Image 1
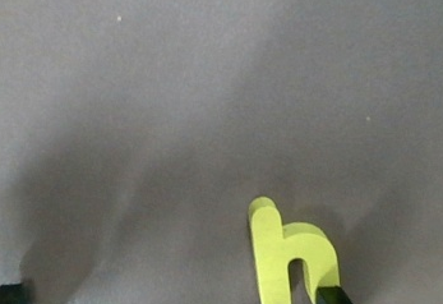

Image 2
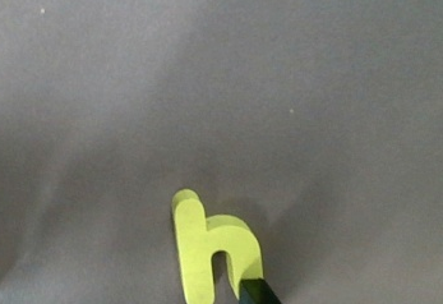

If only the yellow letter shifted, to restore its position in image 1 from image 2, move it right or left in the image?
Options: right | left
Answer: right
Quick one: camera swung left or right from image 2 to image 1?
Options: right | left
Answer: left
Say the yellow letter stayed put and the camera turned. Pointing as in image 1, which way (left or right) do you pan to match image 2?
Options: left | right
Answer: right
